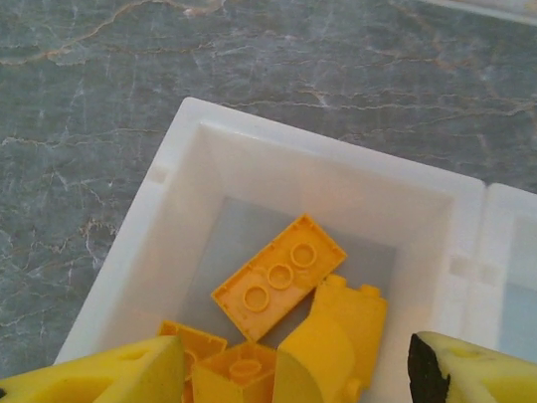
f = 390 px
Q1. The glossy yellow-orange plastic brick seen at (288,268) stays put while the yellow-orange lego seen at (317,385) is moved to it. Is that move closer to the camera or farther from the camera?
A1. farther

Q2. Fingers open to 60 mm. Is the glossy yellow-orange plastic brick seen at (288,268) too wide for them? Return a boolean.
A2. false

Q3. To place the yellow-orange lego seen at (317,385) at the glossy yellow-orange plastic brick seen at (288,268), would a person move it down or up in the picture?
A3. up

